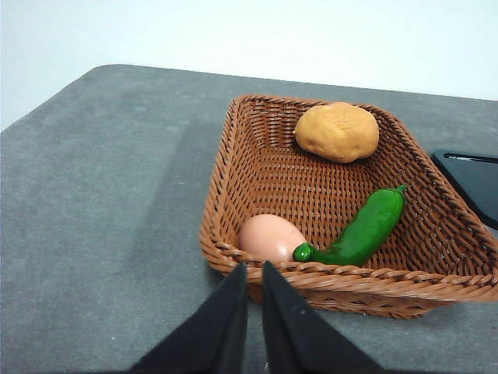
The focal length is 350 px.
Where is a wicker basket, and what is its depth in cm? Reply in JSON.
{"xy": [233, 155], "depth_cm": 31.0}
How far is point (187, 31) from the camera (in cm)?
67.1
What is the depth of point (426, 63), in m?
0.71
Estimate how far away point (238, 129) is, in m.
0.36
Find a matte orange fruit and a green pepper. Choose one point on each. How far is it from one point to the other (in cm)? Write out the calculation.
Matte orange fruit: pixel (338, 132), depth ≈ 37.8 cm
Green pepper: pixel (362, 231), depth ≈ 27.7 cm
Gap in the image plane ≈ 9.3 cm
Depth gap = 37.8 - 27.7 = 10.1 cm
Straight-line distance = sqrt(gap in the image plane^2 + depth gap^2) = sqrt(9.3^2 + 10.1^2) = 13.7 cm
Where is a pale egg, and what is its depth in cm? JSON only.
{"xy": [271, 237], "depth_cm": 24.4}
